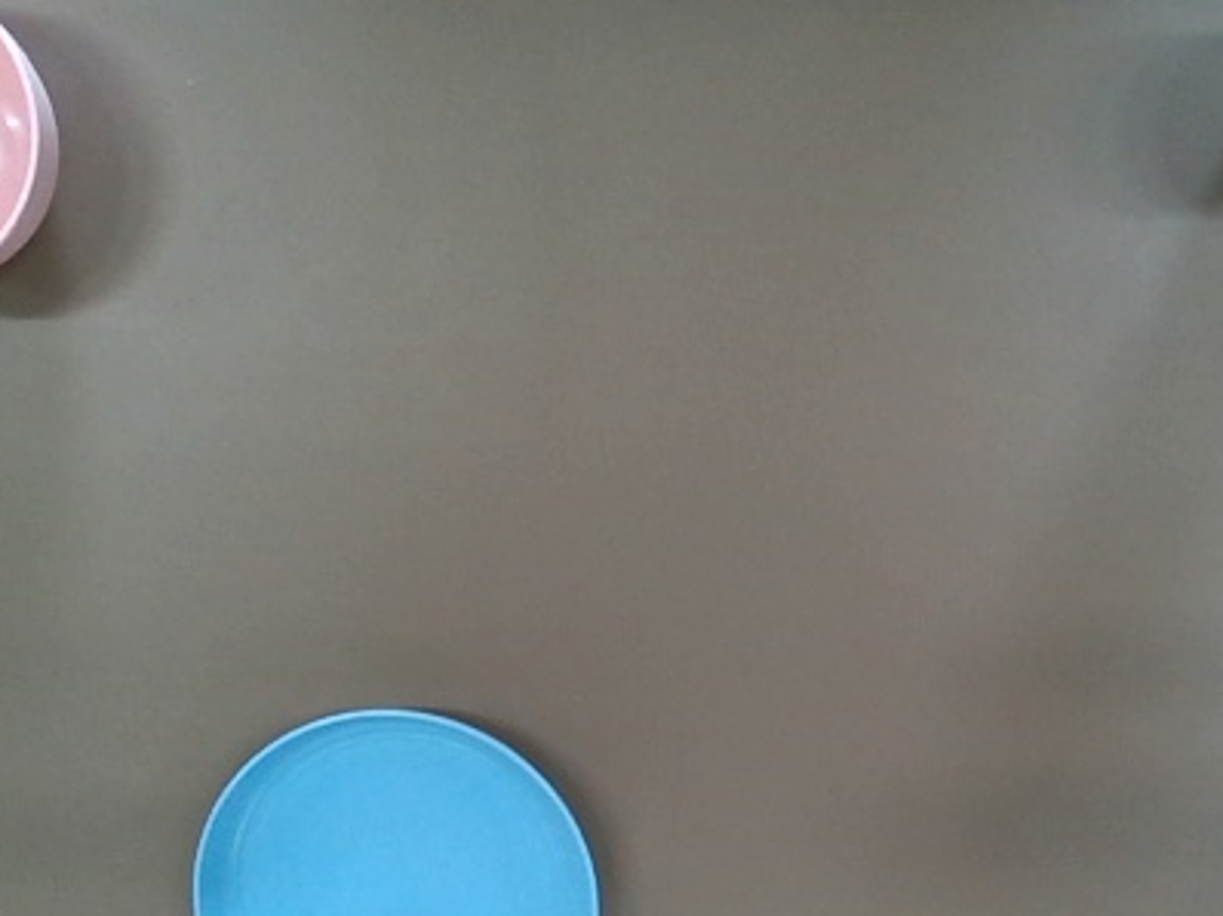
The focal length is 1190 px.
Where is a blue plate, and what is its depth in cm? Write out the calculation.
Position in the image: (394, 877)
Edge pixels: (195, 900), (597, 900)
Span in the image = 597 - 195 = 402 px
True span ≈ 20.0 cm
Distance from the camera = focal length × true span / span in the image = 1190 × 20.0 / 402 = 59.2 cm
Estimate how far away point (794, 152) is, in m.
0.543
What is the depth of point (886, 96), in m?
0.539
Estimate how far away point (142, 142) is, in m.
0.545
